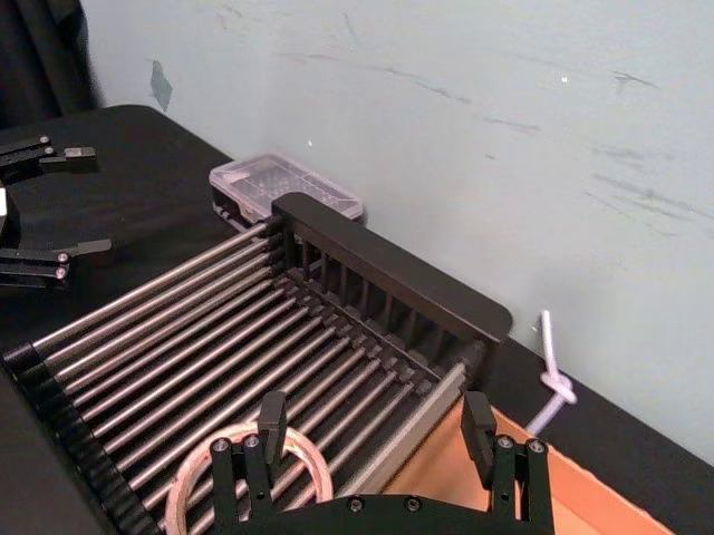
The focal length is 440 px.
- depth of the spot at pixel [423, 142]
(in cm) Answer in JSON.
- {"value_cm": 36.8}
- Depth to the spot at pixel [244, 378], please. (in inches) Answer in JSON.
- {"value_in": 12.7}
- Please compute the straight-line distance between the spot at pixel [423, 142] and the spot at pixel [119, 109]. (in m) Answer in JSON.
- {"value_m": 0.580}
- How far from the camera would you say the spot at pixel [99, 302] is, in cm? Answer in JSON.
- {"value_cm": 38.8}
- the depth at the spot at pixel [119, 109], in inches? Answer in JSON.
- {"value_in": 27.9}
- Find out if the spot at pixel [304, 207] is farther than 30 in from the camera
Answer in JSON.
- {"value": false}
